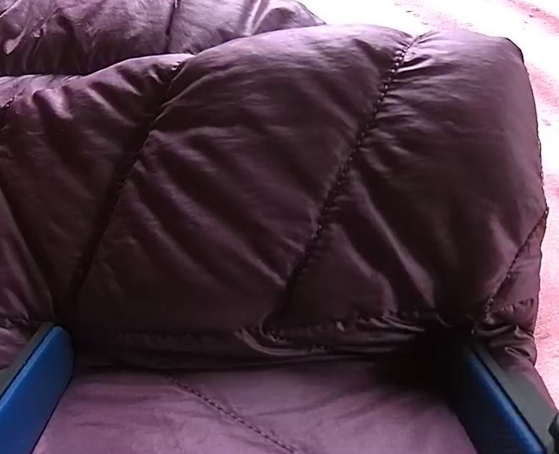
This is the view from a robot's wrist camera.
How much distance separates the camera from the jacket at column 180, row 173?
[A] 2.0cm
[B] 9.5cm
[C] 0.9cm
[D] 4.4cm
[B]

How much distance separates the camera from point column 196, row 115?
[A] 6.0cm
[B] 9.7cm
[B]

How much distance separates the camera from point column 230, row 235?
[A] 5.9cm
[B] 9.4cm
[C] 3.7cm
[B]

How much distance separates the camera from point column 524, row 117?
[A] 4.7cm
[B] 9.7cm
[B]

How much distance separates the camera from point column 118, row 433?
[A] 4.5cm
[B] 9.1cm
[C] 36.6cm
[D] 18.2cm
[B]

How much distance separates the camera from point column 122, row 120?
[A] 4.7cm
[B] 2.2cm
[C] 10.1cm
[C]

